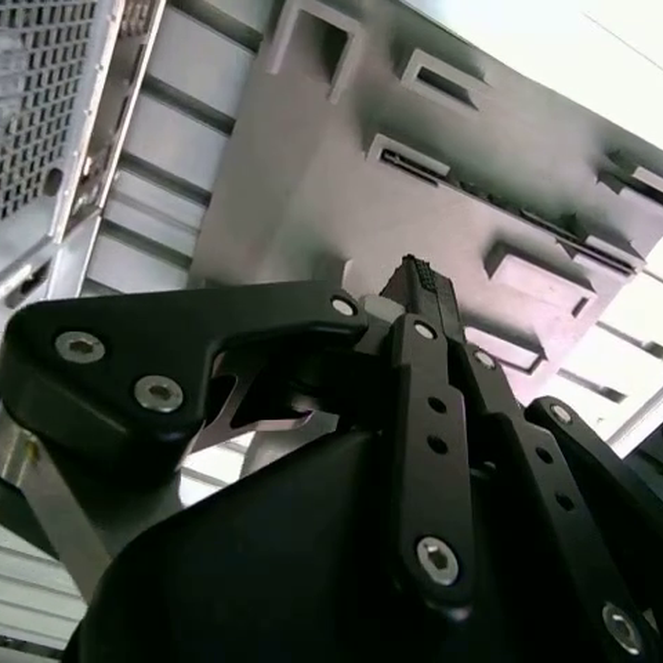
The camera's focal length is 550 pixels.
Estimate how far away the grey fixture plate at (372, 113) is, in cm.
26.1
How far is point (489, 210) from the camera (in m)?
0.274
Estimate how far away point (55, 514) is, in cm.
7.3
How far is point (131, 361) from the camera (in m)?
0.078
